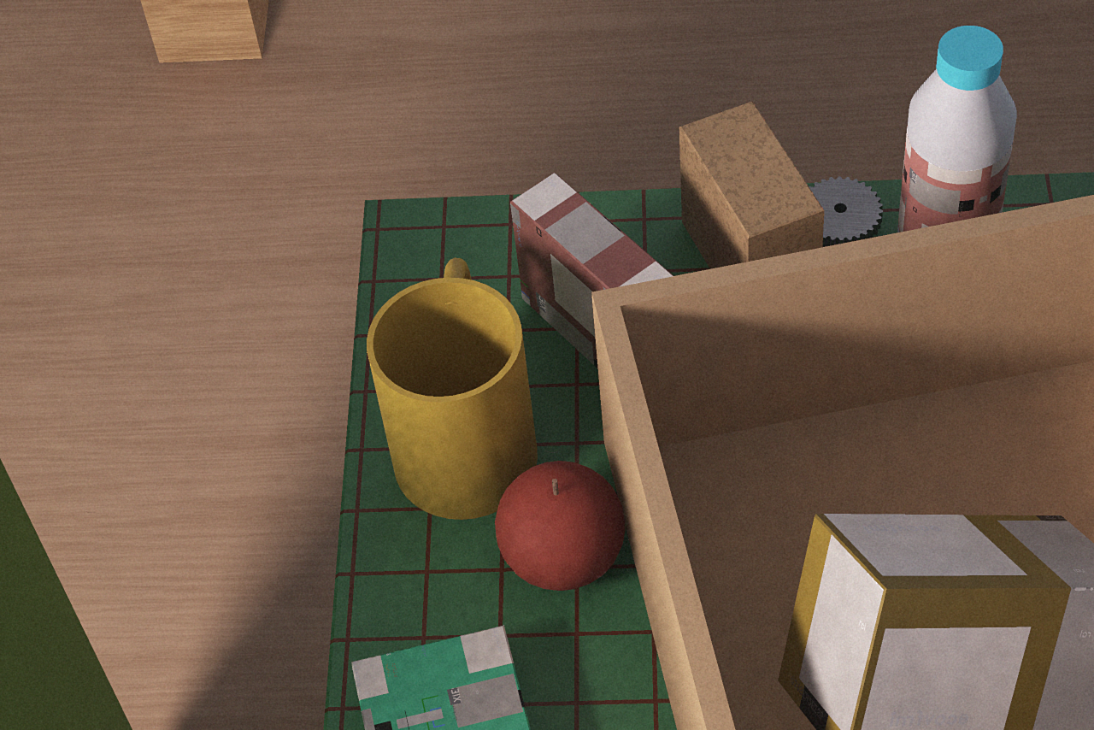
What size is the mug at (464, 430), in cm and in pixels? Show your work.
True size: about 12.0 cm
Endpoints: (430, 279), (484, 516)
Apparent size = sqrt((484 - 430)^2 + (516 - 279)^2) = 243 px
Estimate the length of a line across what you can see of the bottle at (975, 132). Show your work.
True size: about 5.0 cm
Endpoints: (908, 126), (1013, 136)
Apparent size = sqrt((1013 - 908)^2 + (136 - 126)^2) = 105 px
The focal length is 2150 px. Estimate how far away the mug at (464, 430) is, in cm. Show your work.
Distance from the camera = focal length * true size / apparent size = 2150 * 12.0 / 243 = 106.2 cm
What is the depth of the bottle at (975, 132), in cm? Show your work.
Distance from the camera = focal length * true size / apparent size = 2150 * 5.0 / 105 = 102.4 cm
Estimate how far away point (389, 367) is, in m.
1.025
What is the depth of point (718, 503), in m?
1.036
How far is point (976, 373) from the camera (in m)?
1.061
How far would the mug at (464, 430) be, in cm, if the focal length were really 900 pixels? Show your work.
Distance from the camera = focal length * true size / apparent size = 900 * 12.0 / 243 = 44.4 cm
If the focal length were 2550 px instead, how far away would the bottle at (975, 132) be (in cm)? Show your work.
Distance from the camera = focal length * true size / apparent size = 2550 * 5.0 / 105 = 121.4 cm
